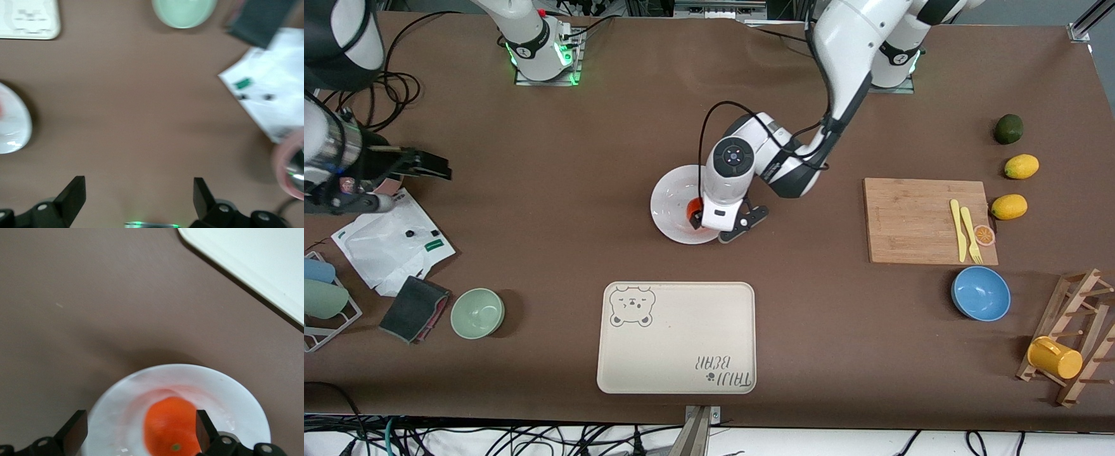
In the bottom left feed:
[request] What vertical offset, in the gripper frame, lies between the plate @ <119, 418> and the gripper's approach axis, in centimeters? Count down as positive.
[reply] +3.4
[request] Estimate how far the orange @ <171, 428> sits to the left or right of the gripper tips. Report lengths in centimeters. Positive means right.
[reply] +2.9
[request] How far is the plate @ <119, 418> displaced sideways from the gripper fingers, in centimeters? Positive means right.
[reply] -3.1
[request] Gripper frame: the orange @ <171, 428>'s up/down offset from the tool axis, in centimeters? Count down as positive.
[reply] +2.8
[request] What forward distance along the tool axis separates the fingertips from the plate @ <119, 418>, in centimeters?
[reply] 5.6
